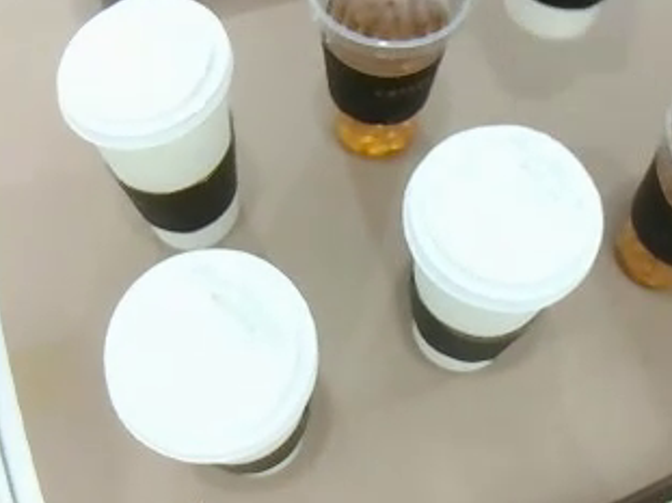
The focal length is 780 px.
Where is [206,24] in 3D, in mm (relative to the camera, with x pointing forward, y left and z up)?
(382, 67, 114)

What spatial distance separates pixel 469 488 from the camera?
444mm

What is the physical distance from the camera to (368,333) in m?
0.486

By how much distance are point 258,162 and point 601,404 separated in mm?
279

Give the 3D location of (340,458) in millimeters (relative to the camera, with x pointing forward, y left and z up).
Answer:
(454, -1, -122)

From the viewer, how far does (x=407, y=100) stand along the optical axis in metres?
0.466

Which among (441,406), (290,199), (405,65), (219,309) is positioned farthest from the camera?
(290,199)

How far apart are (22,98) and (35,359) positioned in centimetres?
20.9

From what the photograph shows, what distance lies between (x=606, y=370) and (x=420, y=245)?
0.679 feet

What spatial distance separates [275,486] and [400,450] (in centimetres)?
7.8

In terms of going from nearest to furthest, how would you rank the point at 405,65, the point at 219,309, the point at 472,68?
the point at 219,309, the point at 405,65, the point at 472,68

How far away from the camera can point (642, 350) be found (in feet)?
1.566

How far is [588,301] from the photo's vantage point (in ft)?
1.617

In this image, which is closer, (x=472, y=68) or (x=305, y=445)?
(x=305, y=445)

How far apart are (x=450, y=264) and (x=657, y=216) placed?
0.166 m

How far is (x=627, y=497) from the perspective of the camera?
0.435 meters

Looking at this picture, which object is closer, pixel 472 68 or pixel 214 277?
pixel 214 277

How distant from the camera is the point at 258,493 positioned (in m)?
0.446

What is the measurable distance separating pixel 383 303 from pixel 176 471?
166 mm

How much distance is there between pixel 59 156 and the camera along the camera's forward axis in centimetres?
54.4

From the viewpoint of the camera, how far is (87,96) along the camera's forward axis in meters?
0.366

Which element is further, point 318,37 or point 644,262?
point 318,37

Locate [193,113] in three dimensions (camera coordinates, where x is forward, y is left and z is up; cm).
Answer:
(36.7, 6.9, 6.6)
